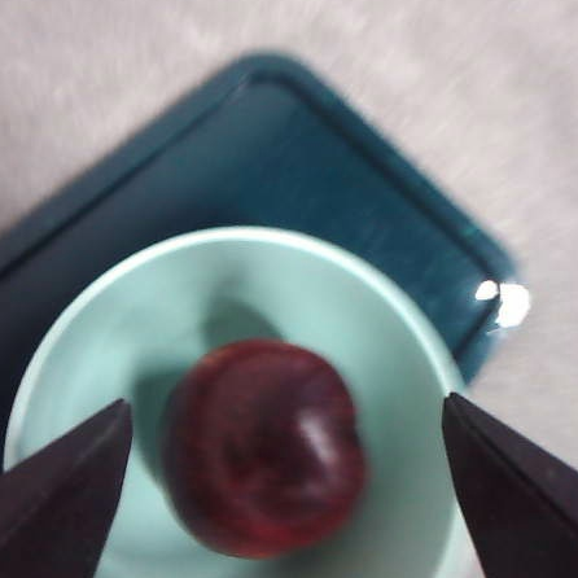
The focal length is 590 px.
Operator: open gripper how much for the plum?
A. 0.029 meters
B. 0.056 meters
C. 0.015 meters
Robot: B
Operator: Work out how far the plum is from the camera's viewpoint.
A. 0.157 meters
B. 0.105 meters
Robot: A
